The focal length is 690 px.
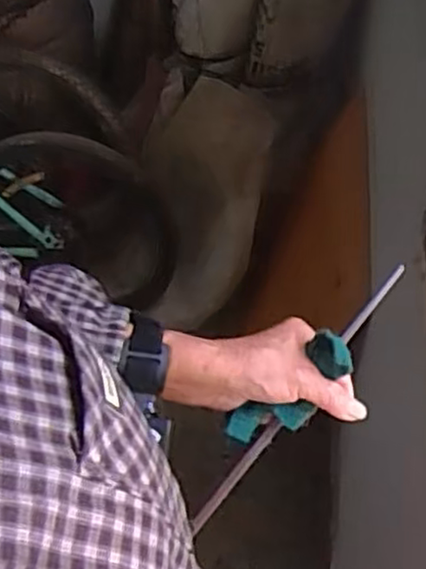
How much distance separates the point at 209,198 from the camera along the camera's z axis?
1.630 metres

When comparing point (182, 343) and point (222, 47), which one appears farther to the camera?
point (222, 47)

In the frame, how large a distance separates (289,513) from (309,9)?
43.06 inches

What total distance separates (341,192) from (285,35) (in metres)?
0.449

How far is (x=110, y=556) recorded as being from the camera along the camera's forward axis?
0.255 m

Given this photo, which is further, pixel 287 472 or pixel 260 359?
pixel 287 472

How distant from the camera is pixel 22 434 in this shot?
0.795 ft

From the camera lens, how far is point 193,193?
1.632m

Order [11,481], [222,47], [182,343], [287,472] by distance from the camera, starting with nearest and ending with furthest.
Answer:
[11,481] → [182,343] → [287,472] → [222,47]

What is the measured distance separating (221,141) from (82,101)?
0.367 meters

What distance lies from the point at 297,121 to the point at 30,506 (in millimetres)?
1590

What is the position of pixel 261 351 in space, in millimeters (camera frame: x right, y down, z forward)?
(33, 46, 488)

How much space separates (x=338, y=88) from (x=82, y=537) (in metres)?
1.516

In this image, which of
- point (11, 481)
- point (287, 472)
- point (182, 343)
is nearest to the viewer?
point (11, 481)

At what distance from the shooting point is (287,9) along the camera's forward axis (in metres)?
1.523

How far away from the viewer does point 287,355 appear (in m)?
0.496

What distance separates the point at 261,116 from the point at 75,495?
148.8 cm

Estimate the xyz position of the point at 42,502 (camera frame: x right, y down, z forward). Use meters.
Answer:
(-0.055, 0.069, 0.231)

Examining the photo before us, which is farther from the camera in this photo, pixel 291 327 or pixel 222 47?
pixel 222 47

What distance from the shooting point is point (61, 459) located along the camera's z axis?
249mm

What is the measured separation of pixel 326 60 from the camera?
5.178 ft

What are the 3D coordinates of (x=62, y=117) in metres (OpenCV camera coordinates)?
(-0.400, -0.444, 1.805)

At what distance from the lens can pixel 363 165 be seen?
1.746 meters
